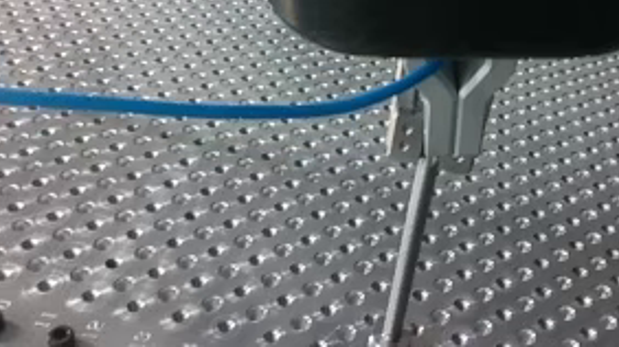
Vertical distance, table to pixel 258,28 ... 0.0 centimeters
